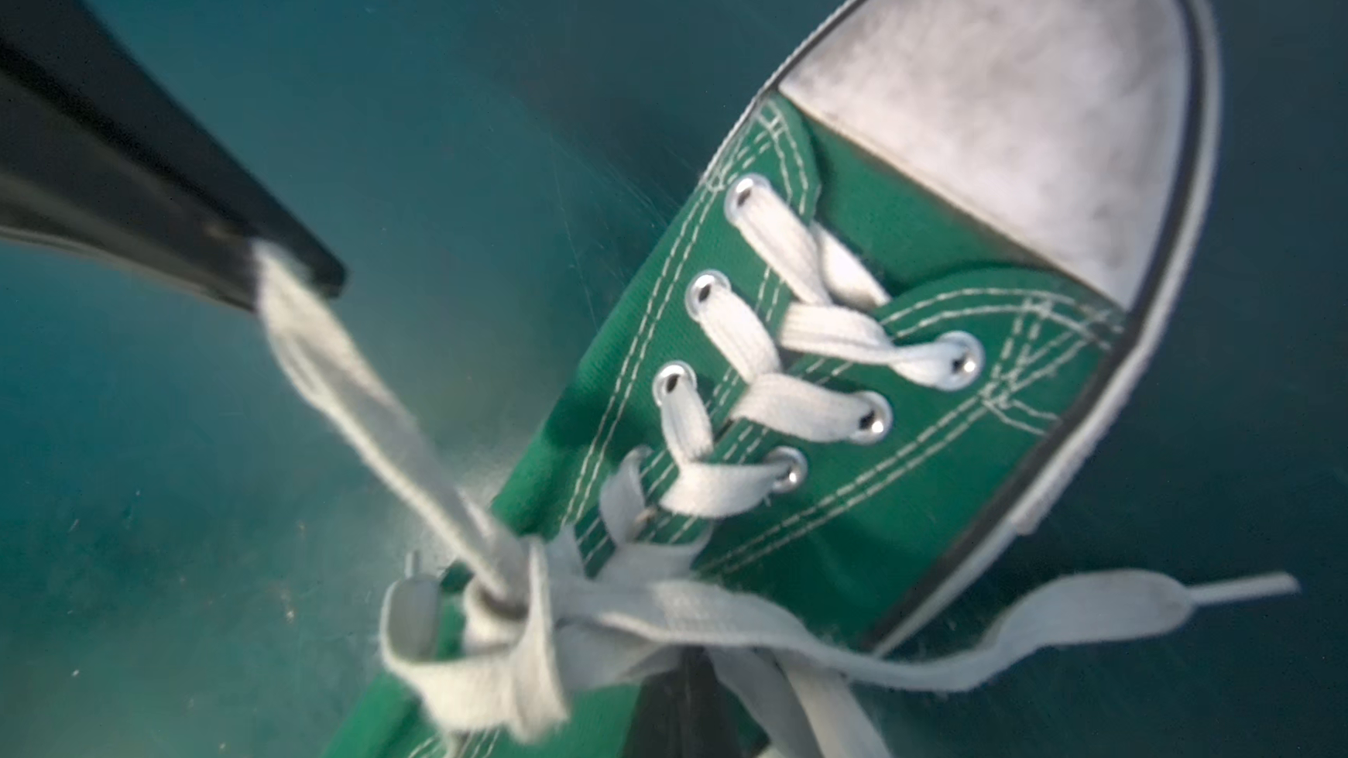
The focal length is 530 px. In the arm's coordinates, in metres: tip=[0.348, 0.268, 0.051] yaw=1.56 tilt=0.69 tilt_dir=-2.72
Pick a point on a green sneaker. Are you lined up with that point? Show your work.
Green sneaker: at (878, 341)
Going straight down, the gripper lands at: (710, 614)
Gap right in the image ~ 0.039 m
Gap up in the image ~ 0.052 m
Image right, in the arm's axes = (cos(yaw), sin(yaw)) = (cos(1.56), sin(1.56)) = (0.011, 1.000)
Image up, in the arm's axes = (-sin(yaw), cos(yaw)) = (-1.000, 0.011)
Move = gap right * image right + gap up * image up = 0.039 * (0.011, 1.000) + 0.052 * (-1.000, 0.011) = (-0.052, 0.040) m
New position = tip + move = (0.348, 0.268) + (-0.052, 0.040) = (0.296, 0.308) m
Length of the move = sqrt((-0.052)**2 + 0.040**2) = 0.066 m
Lined up (within 0.02 m)? 0.066 >= 0.02, so no
